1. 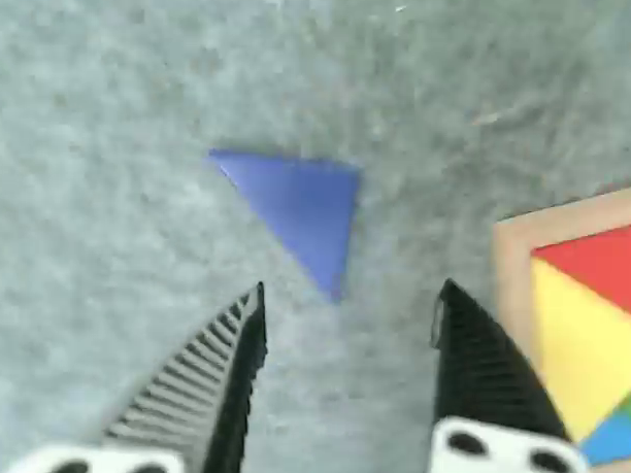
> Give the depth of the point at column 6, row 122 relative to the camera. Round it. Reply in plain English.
I'd estimate 0.15 m.
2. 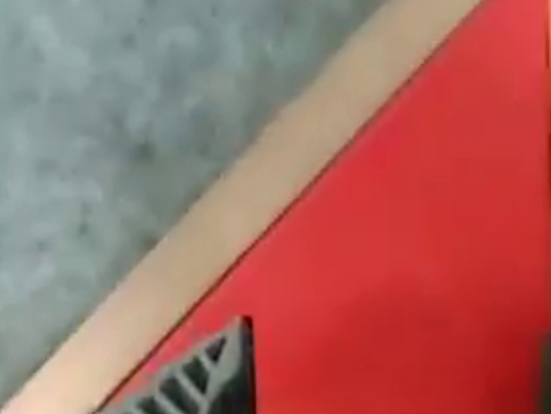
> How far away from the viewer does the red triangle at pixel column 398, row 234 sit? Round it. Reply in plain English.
About 0.13 m.
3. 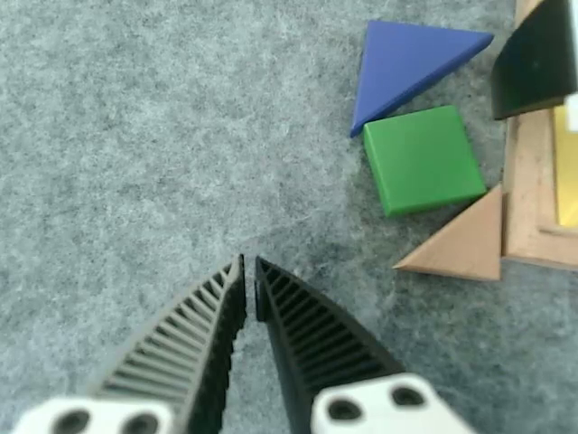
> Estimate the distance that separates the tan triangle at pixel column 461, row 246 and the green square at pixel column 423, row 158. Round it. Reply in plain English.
About 0.03 m.
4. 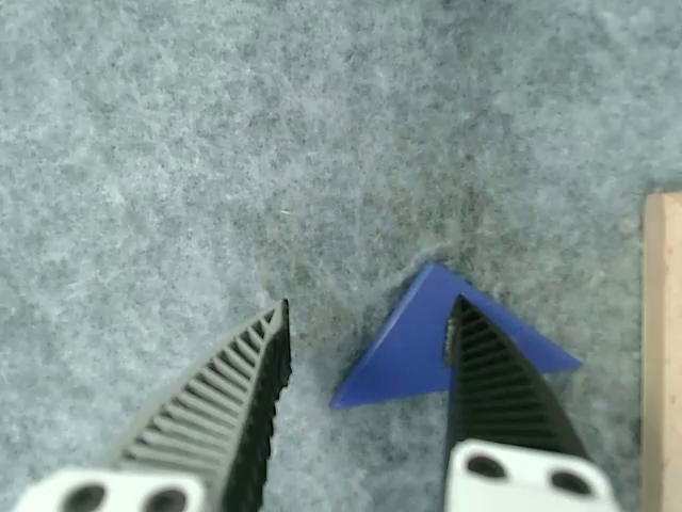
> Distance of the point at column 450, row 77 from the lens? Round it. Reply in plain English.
Looks like 0.13 m.
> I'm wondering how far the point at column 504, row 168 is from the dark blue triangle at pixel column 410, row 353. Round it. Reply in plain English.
Roughly 0.06 m in a straight line.
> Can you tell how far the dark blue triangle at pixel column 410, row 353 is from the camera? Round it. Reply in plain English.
I'd estimate 0.13 m.
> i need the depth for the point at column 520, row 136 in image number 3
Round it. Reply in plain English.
Looks like 0.15 m.
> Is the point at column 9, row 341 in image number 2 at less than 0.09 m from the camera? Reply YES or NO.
NO
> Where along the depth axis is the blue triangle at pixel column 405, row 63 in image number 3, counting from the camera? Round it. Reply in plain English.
Roughly 0.16 m.
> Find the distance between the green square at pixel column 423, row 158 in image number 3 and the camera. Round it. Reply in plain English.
Maybe 0.15 m.
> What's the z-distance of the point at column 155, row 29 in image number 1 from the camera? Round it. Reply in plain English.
Maybe 0.14 m.
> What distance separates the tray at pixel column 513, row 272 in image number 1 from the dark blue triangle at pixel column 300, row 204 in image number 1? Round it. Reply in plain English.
About 0.08 m apart.
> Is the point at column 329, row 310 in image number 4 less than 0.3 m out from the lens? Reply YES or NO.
YES
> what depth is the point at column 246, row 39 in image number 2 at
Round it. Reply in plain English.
Close to 0.14 m.
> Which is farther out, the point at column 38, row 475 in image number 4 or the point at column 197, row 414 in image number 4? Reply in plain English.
That would be the point at column 38, row 475 in image number 4.
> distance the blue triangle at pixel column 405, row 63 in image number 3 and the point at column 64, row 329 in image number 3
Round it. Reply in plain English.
Best guess: 0.16 m.
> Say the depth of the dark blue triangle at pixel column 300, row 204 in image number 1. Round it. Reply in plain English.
Its depth is about 0.16 m.
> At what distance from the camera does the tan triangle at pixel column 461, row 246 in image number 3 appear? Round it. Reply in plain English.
Somewhere near 0.14 m.
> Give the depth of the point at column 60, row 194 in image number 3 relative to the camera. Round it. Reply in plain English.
The point at column 60, row 194 in image number 3 sits about 0.16 m away.
